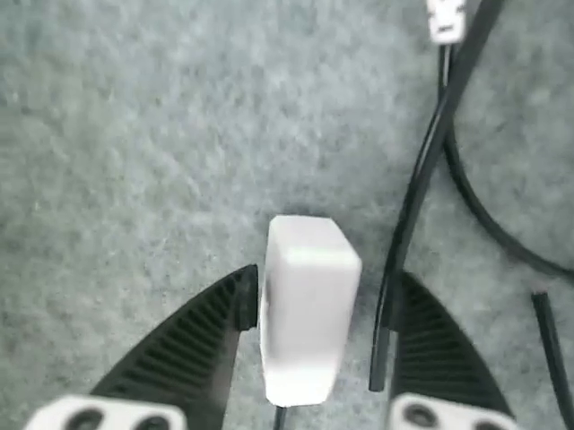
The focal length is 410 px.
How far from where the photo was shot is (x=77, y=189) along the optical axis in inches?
5.40

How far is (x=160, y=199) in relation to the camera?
13.7cm

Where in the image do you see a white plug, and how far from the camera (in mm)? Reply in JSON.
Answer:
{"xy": [309, 304], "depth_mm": 114}

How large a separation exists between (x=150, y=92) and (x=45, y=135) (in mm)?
38

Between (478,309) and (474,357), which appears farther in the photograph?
(478,309)

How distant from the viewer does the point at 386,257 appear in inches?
5.51

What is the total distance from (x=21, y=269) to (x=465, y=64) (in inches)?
6.40

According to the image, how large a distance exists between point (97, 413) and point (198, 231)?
7.5 cm

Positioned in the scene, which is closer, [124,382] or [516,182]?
[124,382]

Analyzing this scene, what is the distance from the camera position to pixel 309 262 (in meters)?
0.110

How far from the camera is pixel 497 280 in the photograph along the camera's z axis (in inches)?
5.55

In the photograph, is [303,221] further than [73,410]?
Yes

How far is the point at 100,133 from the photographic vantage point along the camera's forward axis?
13.1cm

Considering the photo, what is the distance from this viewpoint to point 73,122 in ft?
0.427

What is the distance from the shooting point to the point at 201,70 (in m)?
0.123

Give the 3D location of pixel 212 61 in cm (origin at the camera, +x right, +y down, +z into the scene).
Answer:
(-2.1, -4.5, 12.2)

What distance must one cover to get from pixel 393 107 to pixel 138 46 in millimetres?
79

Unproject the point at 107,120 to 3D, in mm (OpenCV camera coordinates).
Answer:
(-55, -29, 129)
